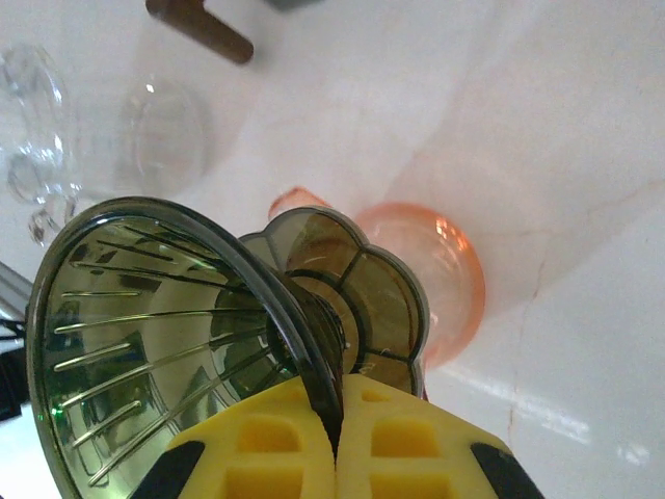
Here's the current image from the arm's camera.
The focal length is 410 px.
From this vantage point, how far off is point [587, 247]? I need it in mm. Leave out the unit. 208
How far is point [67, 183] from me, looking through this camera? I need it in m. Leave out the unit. 0.442
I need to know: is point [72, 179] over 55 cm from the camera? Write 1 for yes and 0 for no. 0
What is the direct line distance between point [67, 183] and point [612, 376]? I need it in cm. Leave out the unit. 51.1
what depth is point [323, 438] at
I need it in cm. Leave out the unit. 6.4
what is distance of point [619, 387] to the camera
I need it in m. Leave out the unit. 0.207
